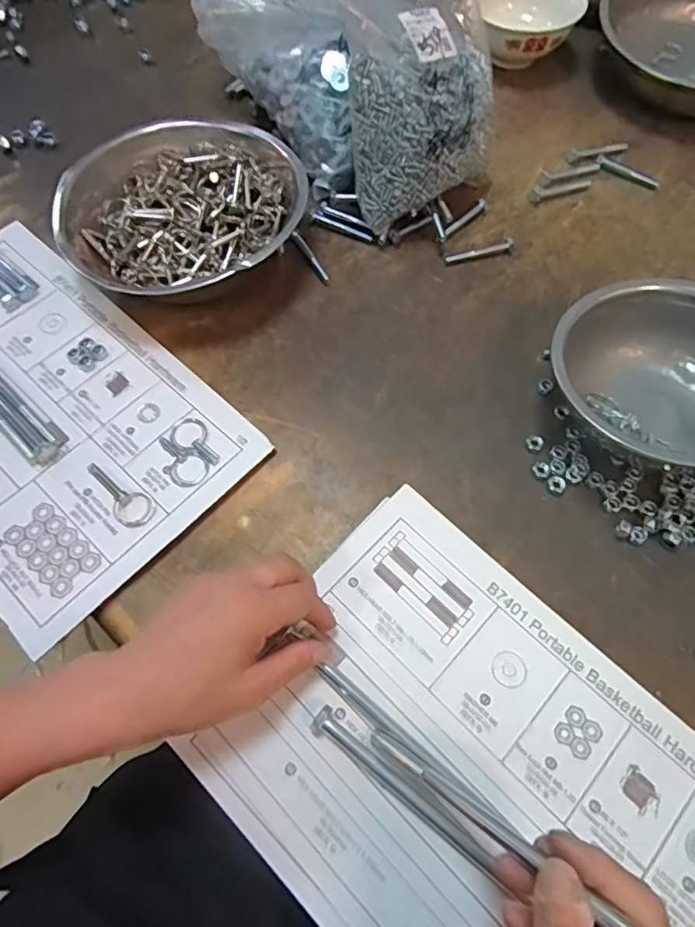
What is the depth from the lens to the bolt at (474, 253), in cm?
53.1
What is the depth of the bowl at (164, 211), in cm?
51.5
